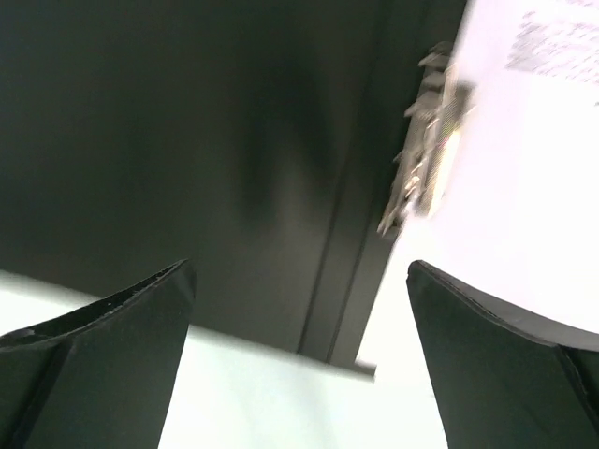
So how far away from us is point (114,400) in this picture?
The camera is 8.8 cm from point (114,400).
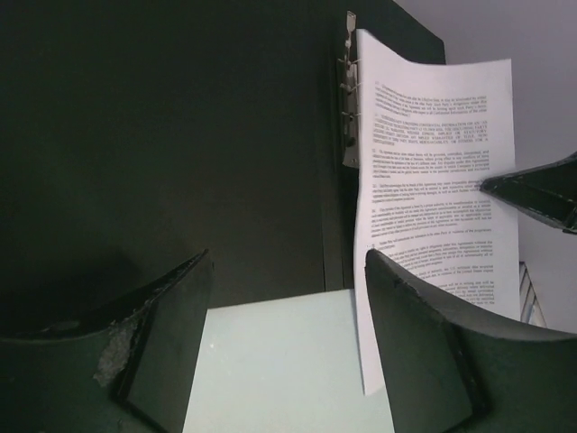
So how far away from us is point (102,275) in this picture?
The camera is 16.5 cm from point (102,275).
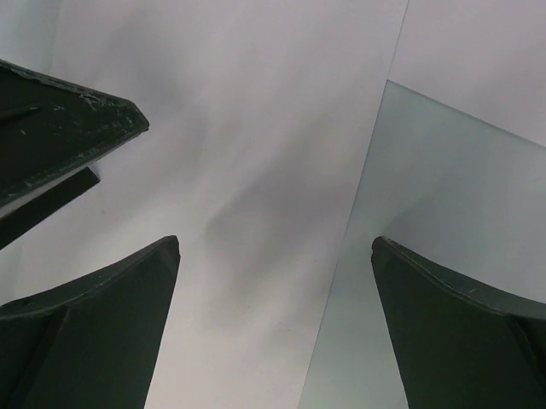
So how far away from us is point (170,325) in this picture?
The camera is 19.0 cm from point (170,325).
